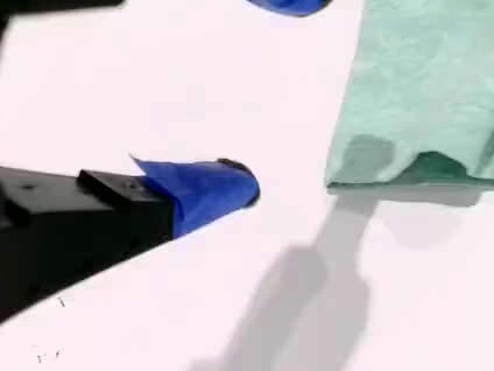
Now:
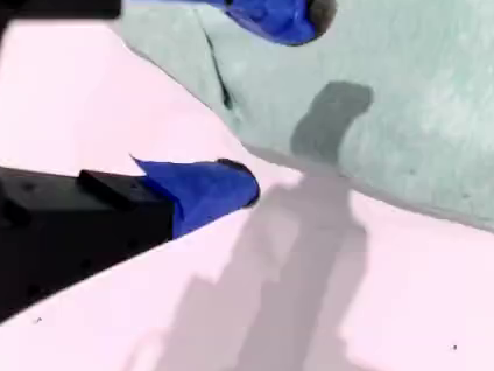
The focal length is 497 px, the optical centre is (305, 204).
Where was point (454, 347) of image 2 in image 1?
out of view
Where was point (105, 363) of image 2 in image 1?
out of view
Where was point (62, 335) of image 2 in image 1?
out of view
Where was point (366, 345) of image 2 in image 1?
out of view
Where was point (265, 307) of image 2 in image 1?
out of view
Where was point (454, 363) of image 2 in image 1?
out of view
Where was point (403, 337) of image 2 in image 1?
out of view
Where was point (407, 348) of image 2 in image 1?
out of view
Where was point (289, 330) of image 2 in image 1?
out of view
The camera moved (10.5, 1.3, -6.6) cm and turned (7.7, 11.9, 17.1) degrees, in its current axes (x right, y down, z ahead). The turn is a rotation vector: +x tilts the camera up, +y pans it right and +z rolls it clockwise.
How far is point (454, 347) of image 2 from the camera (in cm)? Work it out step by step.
Match in image 1: out of view, so can't triangulate
Estimated depth ≈ 12.4 cm
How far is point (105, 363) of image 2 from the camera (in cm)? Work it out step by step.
Match in image 1: out of view, so can't triangulate
Estimated depth ≈ 18.7 cm
